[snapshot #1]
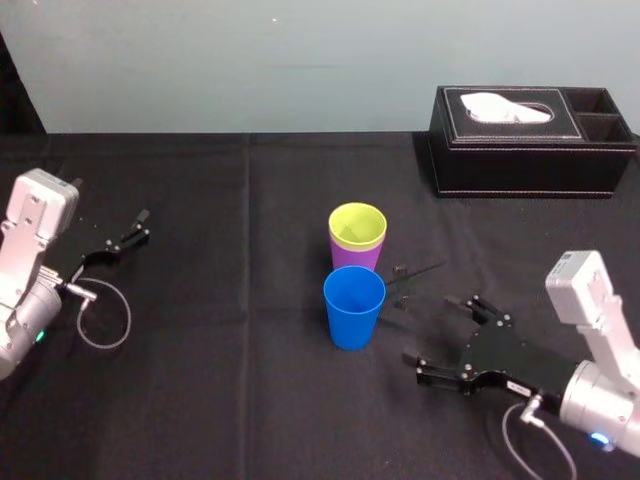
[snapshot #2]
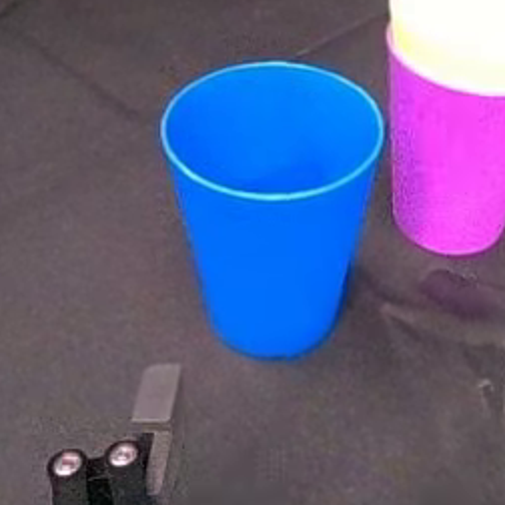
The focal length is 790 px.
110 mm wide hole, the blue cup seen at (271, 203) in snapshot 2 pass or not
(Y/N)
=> Y
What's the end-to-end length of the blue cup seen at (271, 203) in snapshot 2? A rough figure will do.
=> about 93 mm
